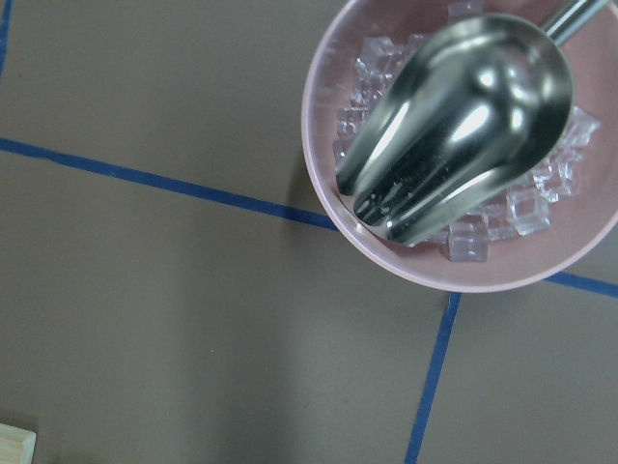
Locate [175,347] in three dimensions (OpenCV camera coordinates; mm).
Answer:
(-111, 96, 367)

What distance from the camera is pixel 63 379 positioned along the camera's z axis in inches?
14.59

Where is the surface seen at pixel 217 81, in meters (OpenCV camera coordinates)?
(-0.073, -0.118, 0.354)

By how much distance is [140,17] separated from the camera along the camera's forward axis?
0.354 m

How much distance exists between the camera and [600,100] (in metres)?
0.286

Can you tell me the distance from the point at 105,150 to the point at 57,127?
0.143ft

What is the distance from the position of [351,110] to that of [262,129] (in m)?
0.080

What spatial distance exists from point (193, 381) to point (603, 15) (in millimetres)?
384

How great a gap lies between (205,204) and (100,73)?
13.3 centimetres

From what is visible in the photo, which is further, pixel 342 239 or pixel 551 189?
pixel 342 239

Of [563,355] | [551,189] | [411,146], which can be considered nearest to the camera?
[411,146]

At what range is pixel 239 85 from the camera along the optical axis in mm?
354

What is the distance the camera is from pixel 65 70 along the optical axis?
0.357m

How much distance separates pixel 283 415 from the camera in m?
0.367

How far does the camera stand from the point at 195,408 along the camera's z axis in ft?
1.210

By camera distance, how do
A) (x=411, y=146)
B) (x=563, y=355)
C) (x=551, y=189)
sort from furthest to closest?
(x=563, y=355), (x=551, y=189), (x=411, y=146)

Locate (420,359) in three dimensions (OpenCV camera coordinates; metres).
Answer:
(0.089, 0.104, 0.361)

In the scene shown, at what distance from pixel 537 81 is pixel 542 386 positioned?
244 mm

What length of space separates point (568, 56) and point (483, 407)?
268 millimetres

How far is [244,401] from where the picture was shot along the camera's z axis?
367 millimetres

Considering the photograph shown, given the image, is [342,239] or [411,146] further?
[342,239]

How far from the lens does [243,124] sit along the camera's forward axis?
1.166 ft
